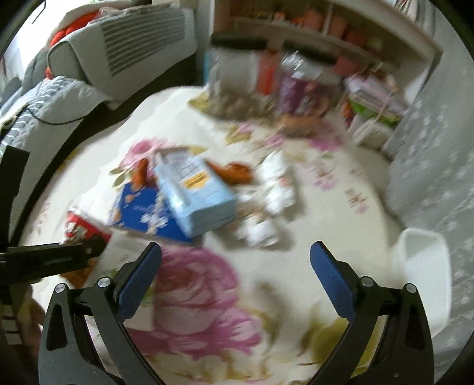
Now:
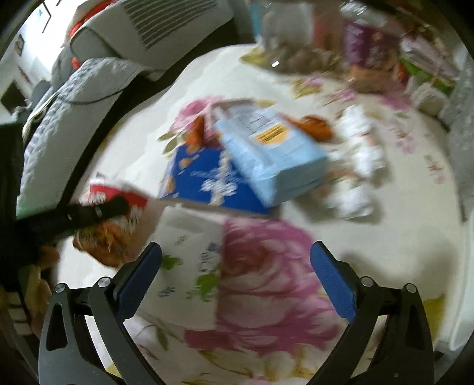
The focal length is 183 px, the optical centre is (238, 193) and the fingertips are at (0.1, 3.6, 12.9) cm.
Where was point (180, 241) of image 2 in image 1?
[124, 259]
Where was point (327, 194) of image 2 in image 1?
[237, 228]
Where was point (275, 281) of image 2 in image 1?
[200, 296]
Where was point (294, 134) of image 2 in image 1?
[213, 180]
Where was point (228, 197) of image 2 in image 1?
[161, 228]
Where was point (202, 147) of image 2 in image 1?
[143, 186]
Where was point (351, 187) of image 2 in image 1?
[257, 222]
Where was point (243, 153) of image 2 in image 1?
[171, 195]
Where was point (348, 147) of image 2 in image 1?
[263, 189]
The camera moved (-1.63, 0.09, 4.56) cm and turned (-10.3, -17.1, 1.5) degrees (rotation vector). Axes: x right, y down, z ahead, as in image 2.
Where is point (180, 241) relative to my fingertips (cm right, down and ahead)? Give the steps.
In image 1: (124, 259)
Lens distortion: too large to triangulate
Estimated depth ≈ 12.3 cm
Right of the camera ≈ -4.1 cm
Down from the camera ≈ 3.4 cm
Offset = (right, down, depth) − fingertips = (-4.1, 3.4, 12.3) − (0.1, 3.6, 12.9) = (-4.2, -0.2, -0.6) cm
Is that point where the fingertips would close? maybe
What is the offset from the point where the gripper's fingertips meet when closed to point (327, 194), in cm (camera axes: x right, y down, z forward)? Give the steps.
In image 1: (237, 228)
Lens distortion: too large to triangulate
Estimated depth ≈ 13.2 cm
Right of the camera ≈ 7.1 cm
Down from the camera ≈ 0.1 cm
Offset = (right, down, depth) − fingertips = (7.1, 0.1, 13.2) − (0.1, 3.6, 12.9) = (7.0, -3.5, 0.3) cm
Is that point where the fingertips would close? no
